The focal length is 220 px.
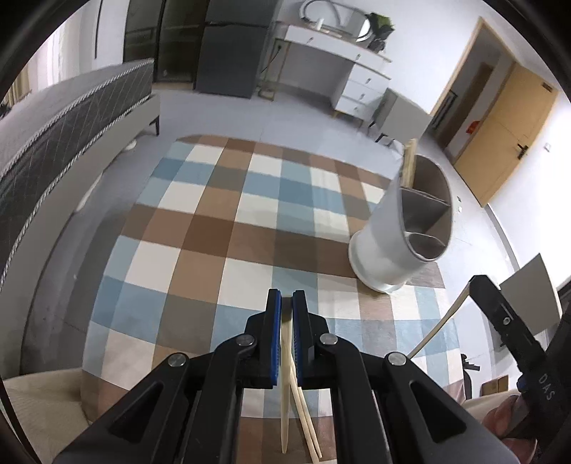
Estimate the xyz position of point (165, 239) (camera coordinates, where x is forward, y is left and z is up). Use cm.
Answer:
(26.8, 16.1, 0.6)

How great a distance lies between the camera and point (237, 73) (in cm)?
128.2

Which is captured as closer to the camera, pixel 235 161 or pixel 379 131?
pixel 235 161

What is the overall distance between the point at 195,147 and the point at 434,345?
582 mm

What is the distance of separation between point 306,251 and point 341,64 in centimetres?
218.6

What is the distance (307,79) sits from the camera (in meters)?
1.734

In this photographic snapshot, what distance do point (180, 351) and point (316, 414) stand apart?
167 mm

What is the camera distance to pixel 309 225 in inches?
13.78

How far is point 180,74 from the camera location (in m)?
1.296

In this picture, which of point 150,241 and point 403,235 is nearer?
point 403,235

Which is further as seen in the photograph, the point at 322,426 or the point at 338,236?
the point at 338,236

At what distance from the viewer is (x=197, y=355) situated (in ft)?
0.661

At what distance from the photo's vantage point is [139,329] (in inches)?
7.68

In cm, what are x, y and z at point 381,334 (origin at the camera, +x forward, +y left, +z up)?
(27.0, -13.6, -12.7)

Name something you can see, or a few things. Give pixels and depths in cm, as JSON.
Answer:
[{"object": "checked tablecloth", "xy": [200, 228], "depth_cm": 29.3}]

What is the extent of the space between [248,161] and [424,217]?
0.327 meters

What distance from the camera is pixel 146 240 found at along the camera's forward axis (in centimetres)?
25.8

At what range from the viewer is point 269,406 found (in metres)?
0.188
